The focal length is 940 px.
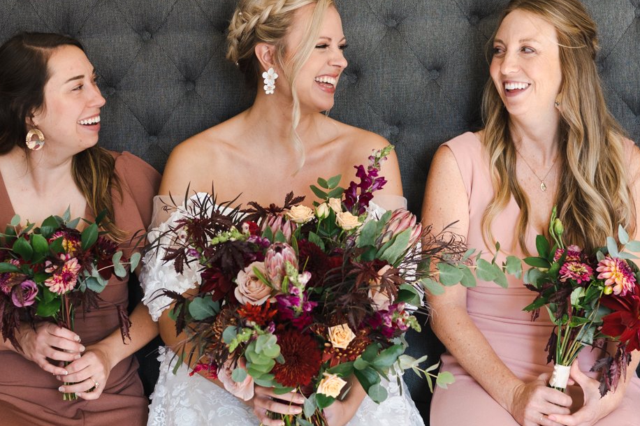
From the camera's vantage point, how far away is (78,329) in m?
2.69

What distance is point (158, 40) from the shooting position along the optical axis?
3014 millimetres

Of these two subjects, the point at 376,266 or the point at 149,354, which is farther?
the point at 149,354

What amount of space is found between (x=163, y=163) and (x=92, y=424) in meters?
0.89

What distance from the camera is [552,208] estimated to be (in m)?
2.72

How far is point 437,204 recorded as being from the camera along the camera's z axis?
272 cm

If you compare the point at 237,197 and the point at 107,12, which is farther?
the point at 107,12

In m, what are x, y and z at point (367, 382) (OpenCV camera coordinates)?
(0.10, 0.37, 2.07)

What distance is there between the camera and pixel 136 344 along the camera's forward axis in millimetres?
2685

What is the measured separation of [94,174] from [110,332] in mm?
466

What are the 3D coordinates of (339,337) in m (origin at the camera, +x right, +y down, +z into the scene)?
(0.04, 0.26, 1.94)

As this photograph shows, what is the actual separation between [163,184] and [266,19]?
0.58 metres

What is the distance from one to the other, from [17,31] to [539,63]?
5.42ft

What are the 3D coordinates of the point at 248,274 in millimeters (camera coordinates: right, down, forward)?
(-148, 128, 1944)

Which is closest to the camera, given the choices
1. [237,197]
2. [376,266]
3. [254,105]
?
[376,266]

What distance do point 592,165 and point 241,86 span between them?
3.67 feet

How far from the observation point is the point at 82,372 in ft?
8.12

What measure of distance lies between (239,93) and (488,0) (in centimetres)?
85

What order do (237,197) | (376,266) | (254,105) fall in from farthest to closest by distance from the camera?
(254,105) > (237,197) > (376,266)

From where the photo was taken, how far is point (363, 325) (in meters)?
2.03

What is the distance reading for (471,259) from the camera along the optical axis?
2.18 metres

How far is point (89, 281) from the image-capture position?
2.37 m

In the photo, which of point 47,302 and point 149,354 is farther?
point 149,354
